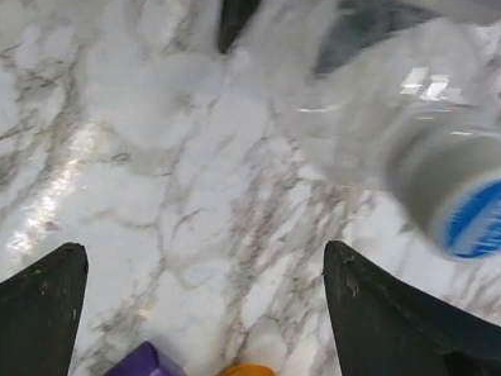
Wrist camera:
On the screen, to get to the bottle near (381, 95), which vertical direction does the small round whitish cap near (471, 191) need to take? Answer: Up
Relative to the small round whitish cap near (471, 191), is the gripper on the left side? Answer: Yes
Going sideways, which direction moves the gripper away from the bottle: right or left? Answer: Left
